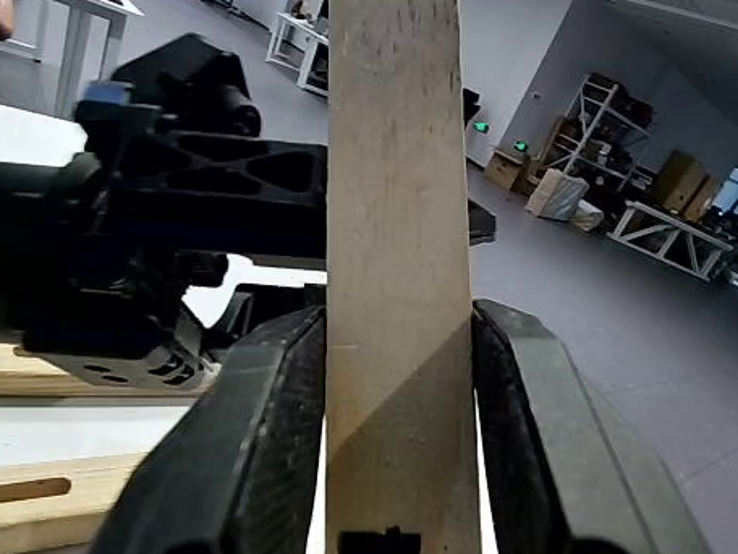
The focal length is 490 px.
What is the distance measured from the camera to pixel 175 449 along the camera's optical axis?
0.195 ft

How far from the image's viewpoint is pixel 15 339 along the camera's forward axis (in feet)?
0.464

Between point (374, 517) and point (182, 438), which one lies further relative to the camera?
point (374, 517)

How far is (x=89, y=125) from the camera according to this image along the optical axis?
0.136 meters

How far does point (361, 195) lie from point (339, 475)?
56mm

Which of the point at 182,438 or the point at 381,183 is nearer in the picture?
the point at 182,438

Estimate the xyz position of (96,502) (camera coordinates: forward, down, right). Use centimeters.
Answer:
(23.0, 10.4, -12.6)

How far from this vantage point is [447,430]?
9.1 centimetres

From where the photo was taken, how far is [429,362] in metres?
0.094

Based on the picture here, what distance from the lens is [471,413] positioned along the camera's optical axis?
9.2 cm

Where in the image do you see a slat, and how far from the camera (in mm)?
[398,120], 108 mm

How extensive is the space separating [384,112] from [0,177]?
111 millimetres

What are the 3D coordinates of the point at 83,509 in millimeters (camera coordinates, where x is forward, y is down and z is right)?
(225, 105, -129)

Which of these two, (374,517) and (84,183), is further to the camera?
(84,183)

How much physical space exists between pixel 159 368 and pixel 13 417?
0.194 m

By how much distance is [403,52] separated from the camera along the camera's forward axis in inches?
4.41

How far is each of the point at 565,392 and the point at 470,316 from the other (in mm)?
33

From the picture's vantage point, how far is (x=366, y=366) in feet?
0.309
